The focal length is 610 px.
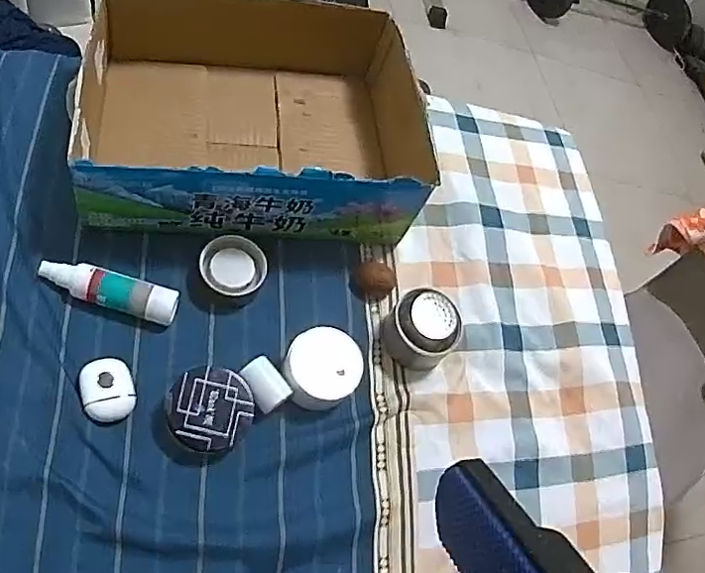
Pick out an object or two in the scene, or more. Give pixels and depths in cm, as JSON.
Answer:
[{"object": "small white case", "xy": [105, 391], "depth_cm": 46.8}, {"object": "white round jar", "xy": [325, 367], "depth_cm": 52.6}, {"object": "spray bottle", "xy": [110, 291], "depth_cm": 50.1}, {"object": "cardboard box", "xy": [250, 106], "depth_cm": 67.0}, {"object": "black round tin", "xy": [209, 409], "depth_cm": 48.2}, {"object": "open tin", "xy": [234, 268], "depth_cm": 55.6}]

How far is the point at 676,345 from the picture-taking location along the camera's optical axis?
3.714 ft

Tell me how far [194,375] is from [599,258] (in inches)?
20.42

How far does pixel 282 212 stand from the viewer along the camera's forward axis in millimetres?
561

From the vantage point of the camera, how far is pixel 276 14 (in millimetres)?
635

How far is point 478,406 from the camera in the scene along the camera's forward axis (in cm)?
58.5

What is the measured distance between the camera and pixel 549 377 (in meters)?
0.625

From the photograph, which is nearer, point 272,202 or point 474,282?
point 272,202

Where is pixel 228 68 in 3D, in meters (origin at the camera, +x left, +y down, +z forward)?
(0.139, -0.262, 0.687)

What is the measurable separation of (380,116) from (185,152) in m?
0.230

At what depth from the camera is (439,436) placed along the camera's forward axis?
55.9cm

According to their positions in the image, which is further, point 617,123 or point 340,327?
point 617,123

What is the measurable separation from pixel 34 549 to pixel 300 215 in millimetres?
379

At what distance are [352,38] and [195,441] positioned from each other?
1.595 feet

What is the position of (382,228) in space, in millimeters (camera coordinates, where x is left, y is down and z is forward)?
(-30, -57, 606)

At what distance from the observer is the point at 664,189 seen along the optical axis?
2052 millimetres

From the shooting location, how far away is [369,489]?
51.6 cm

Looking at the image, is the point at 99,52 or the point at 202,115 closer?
the point at 99,52
